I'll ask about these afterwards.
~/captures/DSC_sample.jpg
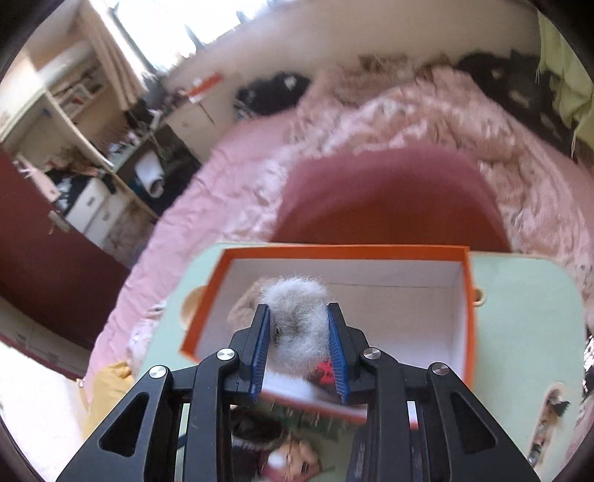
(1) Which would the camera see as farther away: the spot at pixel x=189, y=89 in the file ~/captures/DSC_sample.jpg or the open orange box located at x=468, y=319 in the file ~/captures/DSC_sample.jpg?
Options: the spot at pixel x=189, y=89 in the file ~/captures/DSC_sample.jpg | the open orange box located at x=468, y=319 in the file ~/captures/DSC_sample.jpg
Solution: the spot at pixel x=189, y=89 in the file ~/captures/DSC_sample.jpg
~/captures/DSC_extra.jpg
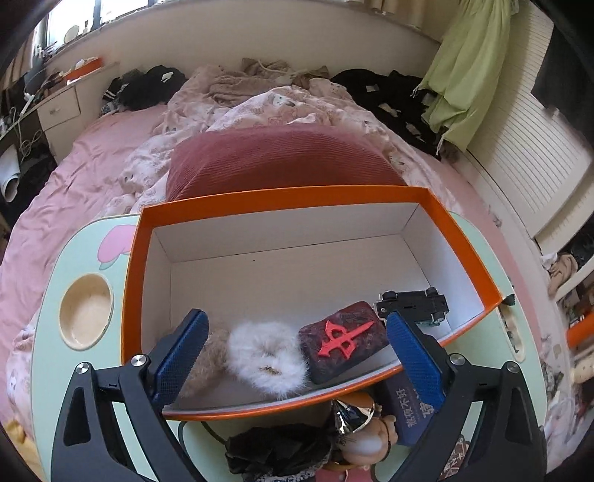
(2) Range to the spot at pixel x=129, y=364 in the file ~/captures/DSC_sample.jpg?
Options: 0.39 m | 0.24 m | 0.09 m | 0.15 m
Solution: 0.39 m
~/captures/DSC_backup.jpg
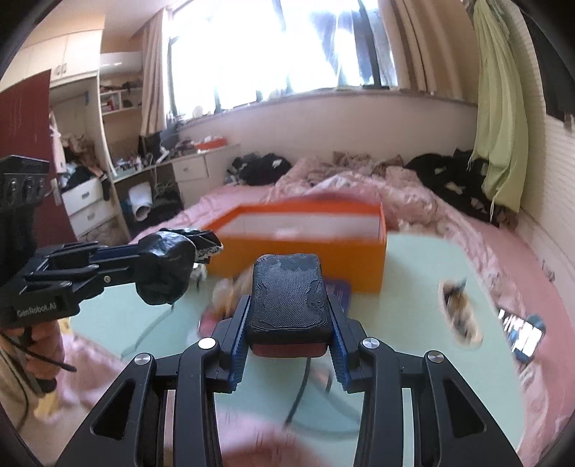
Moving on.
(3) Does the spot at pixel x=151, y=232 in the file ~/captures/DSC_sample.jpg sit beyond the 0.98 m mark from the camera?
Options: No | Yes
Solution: Yes
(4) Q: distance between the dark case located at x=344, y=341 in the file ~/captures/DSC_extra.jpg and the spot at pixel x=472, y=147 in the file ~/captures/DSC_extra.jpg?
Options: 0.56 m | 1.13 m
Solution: 1.13 m
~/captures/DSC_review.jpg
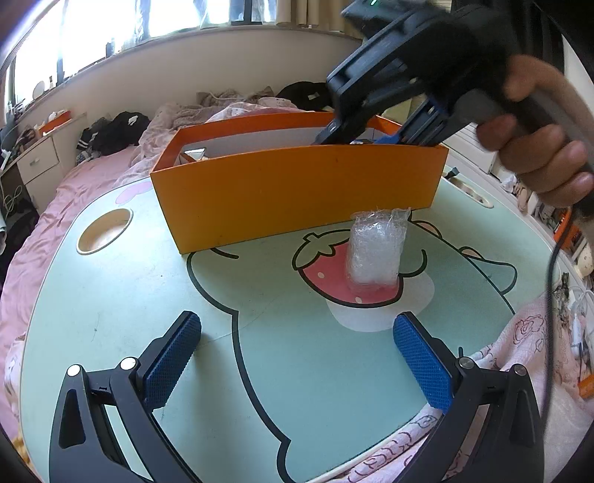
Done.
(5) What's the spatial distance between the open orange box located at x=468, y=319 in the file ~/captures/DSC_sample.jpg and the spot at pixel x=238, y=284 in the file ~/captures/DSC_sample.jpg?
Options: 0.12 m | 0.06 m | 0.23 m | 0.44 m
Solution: 0.23 m
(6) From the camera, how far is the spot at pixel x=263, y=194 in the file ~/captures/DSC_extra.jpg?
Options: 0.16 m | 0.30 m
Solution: 0.16 m
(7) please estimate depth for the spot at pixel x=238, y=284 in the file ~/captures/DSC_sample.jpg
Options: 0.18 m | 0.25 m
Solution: 0.25 m
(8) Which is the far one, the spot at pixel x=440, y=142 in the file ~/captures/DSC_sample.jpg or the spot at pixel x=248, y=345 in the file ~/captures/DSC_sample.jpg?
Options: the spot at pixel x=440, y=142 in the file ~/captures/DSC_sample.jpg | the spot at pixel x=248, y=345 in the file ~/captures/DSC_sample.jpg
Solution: the spot at pixel x=440, y=142 in the file ~/captures/DSC_sample.jpg
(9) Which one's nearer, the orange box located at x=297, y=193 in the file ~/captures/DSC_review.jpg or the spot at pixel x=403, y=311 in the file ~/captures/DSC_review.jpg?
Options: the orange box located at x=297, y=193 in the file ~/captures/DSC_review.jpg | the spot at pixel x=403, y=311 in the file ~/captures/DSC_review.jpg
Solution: the spot at pixel x=403, y=311 in the file ~/captures/DSC_review.jpg
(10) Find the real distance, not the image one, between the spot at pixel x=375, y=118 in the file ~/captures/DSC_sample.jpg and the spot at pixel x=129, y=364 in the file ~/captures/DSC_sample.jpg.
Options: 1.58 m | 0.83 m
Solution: 0.83 m
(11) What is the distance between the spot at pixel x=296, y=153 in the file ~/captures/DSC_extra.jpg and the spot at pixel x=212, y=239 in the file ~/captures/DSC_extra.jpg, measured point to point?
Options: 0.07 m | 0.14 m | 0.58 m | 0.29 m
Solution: 0.14 m
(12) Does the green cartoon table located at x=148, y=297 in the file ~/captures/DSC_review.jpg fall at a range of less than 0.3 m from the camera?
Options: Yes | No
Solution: Yes
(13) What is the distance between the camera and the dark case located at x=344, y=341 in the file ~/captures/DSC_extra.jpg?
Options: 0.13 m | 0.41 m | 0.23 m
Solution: 0.13 m
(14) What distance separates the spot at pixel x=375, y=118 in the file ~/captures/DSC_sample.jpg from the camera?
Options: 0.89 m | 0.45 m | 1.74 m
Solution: 0.45 m
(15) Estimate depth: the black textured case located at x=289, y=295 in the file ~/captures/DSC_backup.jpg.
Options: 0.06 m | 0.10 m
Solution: 0.10 m
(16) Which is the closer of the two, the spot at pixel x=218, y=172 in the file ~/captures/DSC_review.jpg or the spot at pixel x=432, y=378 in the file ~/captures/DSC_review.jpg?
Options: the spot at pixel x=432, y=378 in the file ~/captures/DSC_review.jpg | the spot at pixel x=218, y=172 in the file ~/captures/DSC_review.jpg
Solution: the spot at pixel x=432, y=378 in the file ~/captures/DSC_review.jpg
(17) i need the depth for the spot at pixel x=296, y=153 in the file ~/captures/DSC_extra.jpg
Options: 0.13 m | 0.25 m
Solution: 0.25 m
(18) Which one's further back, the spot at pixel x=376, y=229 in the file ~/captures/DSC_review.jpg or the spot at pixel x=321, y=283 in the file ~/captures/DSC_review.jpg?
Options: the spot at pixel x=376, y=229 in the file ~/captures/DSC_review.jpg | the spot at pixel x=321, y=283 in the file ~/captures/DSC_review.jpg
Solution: the spot at pixel x=321, y=283 in the file ~/captures/DSC_review.jpg
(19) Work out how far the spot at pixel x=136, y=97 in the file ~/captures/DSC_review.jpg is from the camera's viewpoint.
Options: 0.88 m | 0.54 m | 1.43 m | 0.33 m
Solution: 0.88 m
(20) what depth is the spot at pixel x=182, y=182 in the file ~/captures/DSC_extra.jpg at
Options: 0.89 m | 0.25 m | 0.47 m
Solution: 0.25 m
